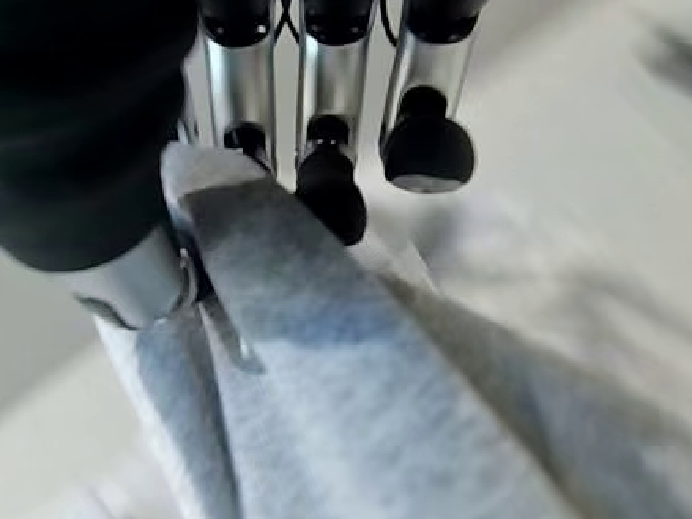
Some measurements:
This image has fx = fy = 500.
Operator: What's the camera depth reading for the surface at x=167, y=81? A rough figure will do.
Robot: 6 centimetres.
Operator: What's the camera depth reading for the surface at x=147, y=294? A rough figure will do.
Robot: 9 centimetres.
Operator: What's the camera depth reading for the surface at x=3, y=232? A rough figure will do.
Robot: 6 centimetres.
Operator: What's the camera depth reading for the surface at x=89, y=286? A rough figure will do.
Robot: 8 centimetres.
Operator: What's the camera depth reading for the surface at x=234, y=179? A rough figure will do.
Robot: 12 centimetres.
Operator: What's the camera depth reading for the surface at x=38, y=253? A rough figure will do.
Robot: 7 centimetres.
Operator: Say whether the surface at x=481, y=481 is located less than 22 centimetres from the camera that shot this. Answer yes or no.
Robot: Yes.
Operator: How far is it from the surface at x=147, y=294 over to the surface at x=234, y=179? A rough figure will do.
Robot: 4 centimetres.
